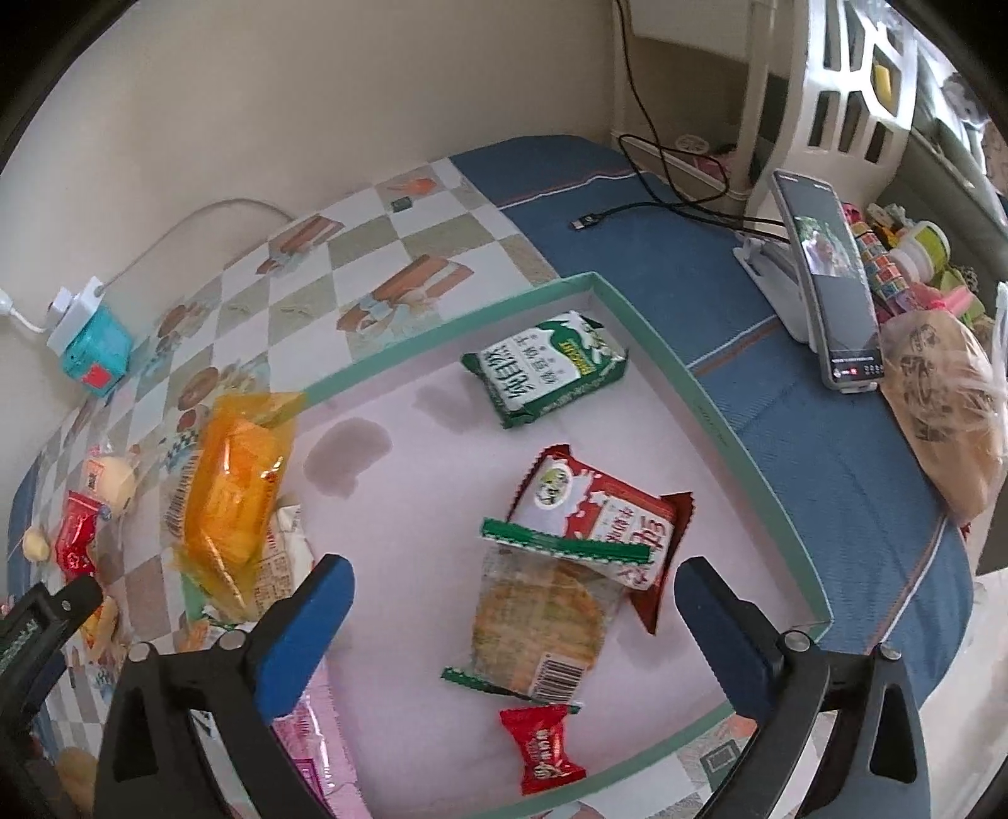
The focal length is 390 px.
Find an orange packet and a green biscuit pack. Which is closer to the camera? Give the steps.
Orange packet: at (230, 492), depth: about 14.2 cm
Green biscuit pack: at (547, 369), depth: about 18.8 cm
Comparison: 14.2 < 18.8
Closer to the camera: orange packet
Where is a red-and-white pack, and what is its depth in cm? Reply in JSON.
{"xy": [599, 523], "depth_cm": 15.1}
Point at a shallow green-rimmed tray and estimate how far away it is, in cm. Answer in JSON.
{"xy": [441, 494], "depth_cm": 19.1}
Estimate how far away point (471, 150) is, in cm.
37.8
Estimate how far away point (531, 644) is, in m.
0.132
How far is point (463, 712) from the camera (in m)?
0.143
